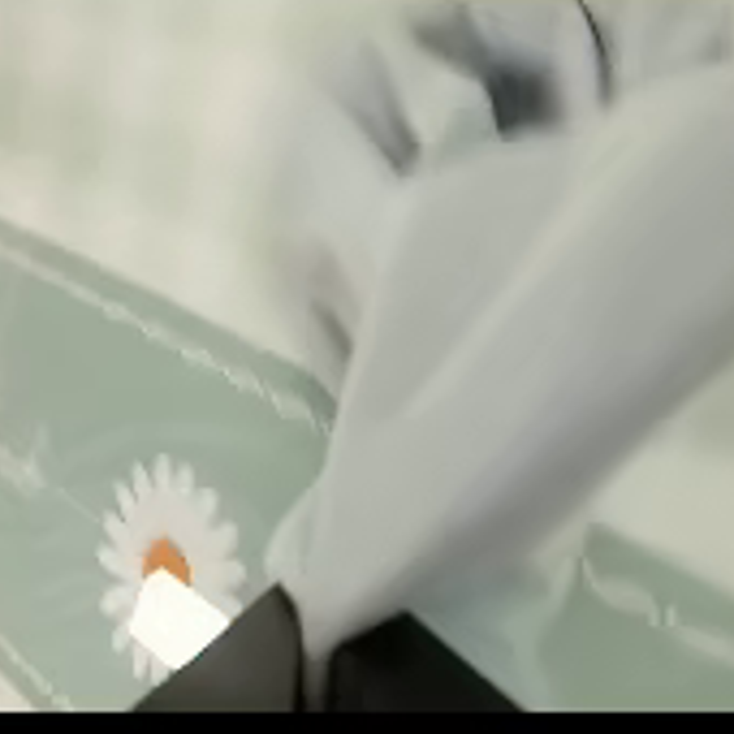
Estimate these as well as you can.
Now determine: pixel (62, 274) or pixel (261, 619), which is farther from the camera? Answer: Pixel (62, 274)
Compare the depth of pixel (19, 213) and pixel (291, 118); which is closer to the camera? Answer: Pixel (291, 118)
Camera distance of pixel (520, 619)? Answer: 39.3 cm
